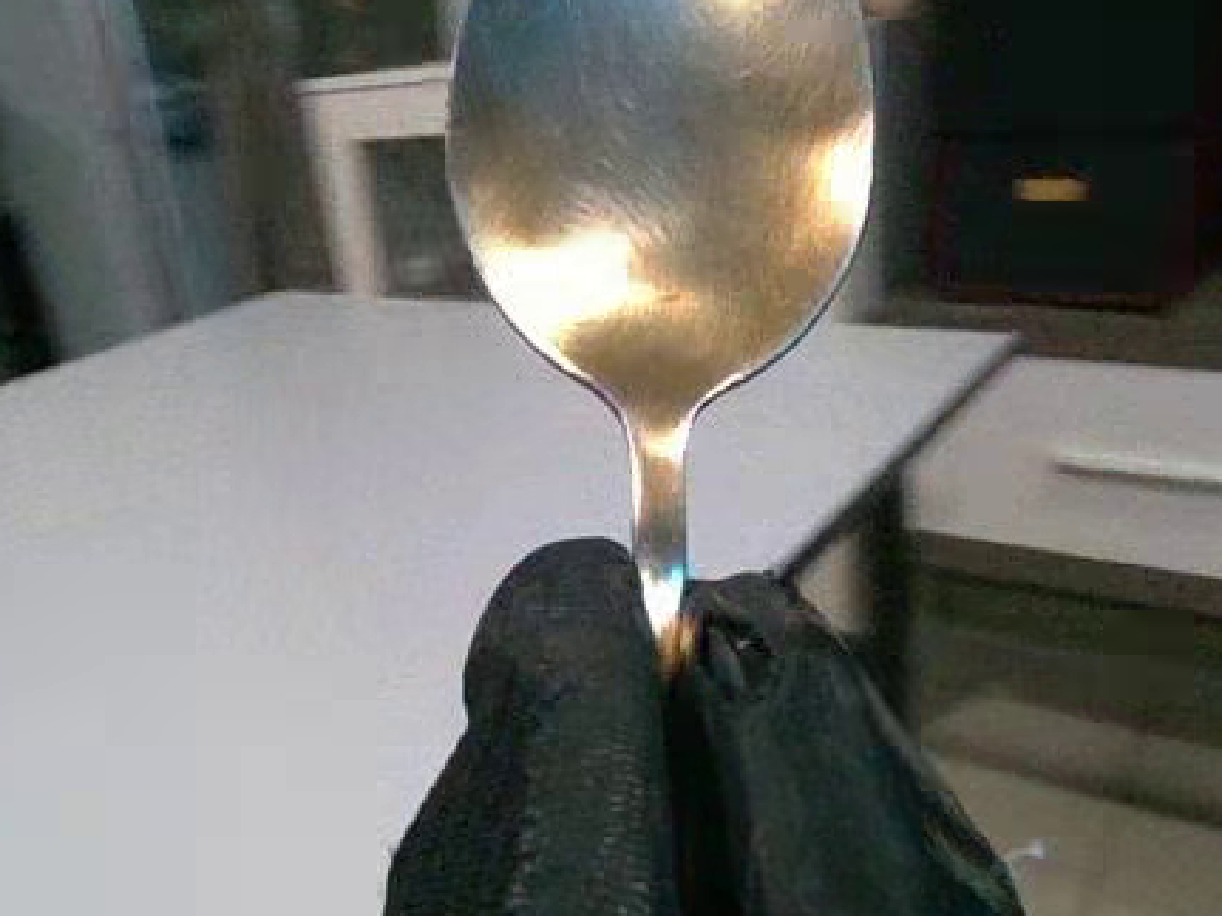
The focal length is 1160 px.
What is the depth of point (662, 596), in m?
0.101
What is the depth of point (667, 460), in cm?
11.0
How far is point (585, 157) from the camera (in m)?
0.111
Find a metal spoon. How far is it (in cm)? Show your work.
Position in the image: (664, 109)
Edges: (472, 258), (854, 258)
Apparent size = 854 - 472 = 382 px
Actual size: about 3.7 cm
Depth = focal length * actual size / apparent size = 1160 * 3.7 / 382 = 11.2 cm
